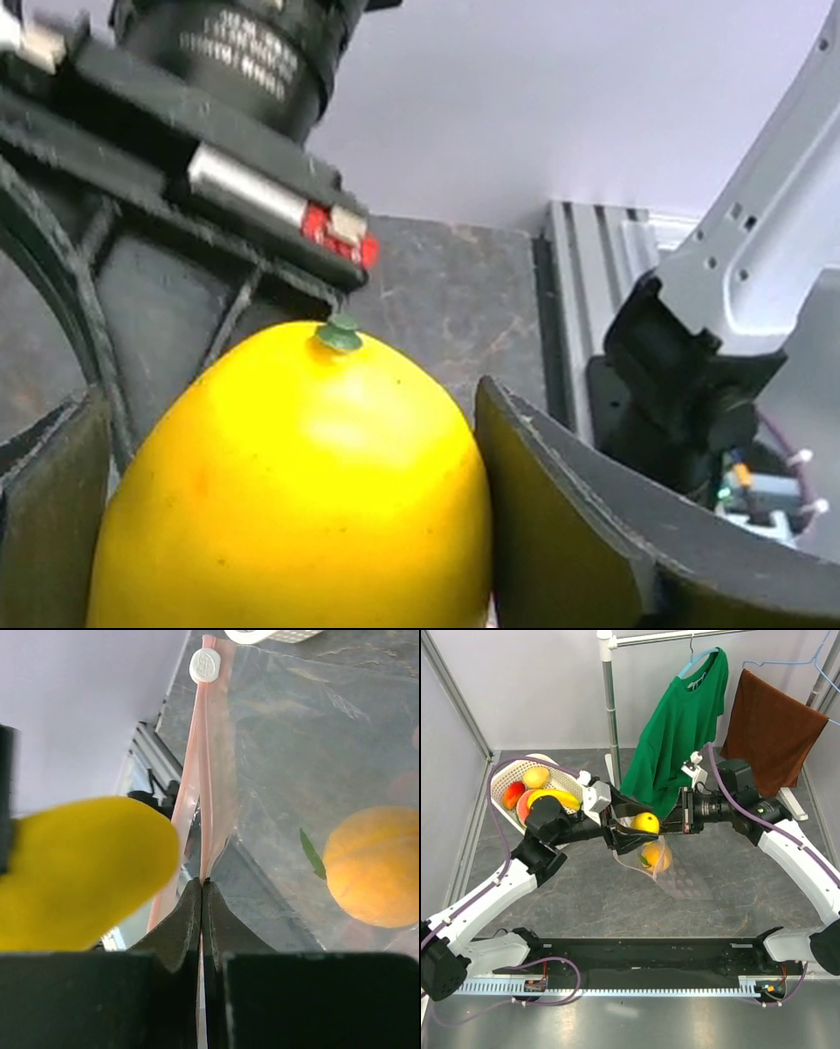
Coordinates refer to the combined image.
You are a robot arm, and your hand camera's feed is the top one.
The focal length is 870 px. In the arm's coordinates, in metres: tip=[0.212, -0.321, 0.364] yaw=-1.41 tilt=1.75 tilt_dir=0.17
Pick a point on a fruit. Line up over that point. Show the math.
Fruit: at (294, 623)
Going straight down, the gripper lands at: (295, 407)
Error right in the image ≈ 0.000 m
Error up in the image ≈ -0.043 m
Image right, in the arm's axes = (cos(yaw), sin(yaw)) = (cos(-1.41), sin(-1.41)) = (0.160, -0.987)
Image up, in the arm's axes = (-sin(yaw), cos(yaw)) = (0.987, 0.160)
Move = error right · image right + error up · image up = 0.000 · (0.160, -0.987) + (-0.043) · (0.987, 0.160) = (-0.042, -0.007) m
New position = tip + move = (0.212, -0.321) + (-0.042, -0.007) = (0.170, -0.328) m
Length of the move = √((-0.042)² + (-0.007)²) = 0.043 m
Lined up before moving (within 0.02 m)? 0.043 ≥ 0.02, so no
